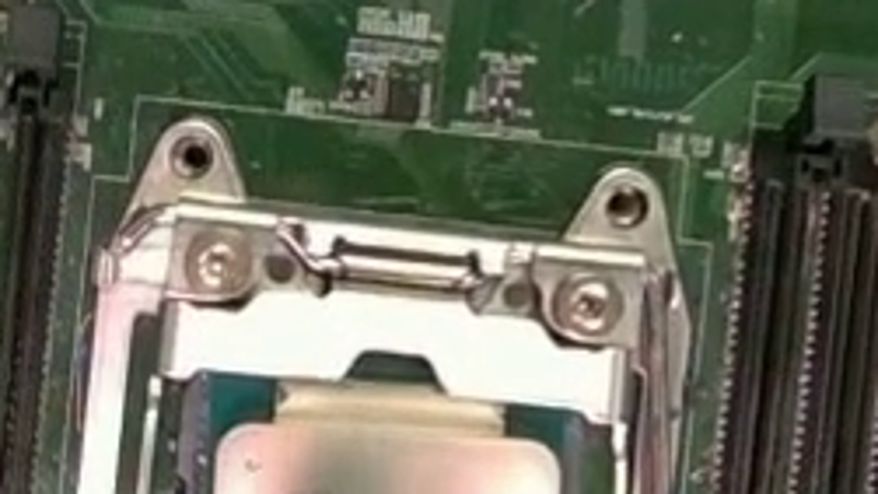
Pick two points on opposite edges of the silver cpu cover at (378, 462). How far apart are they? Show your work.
True size ≈ 7.4 cm
Endpoints: (82, 450), (669, 475)
Size in pixels = sqrt((669 - 82)^2 + (475 - 450)^2) = 588 px
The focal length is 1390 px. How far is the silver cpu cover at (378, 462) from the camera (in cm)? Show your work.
Distance from the camera = focal length * true size / size in pixels = 1390 * 7.4 / 588 = 17.5 cm
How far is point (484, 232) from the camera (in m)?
0.176
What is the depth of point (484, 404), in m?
0.172
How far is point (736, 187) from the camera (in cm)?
17.8
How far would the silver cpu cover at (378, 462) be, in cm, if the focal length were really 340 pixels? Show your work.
Distance from the camera = focal length * true size / size in pixels = 340 * 7.4 / 588 = 4.3 cm
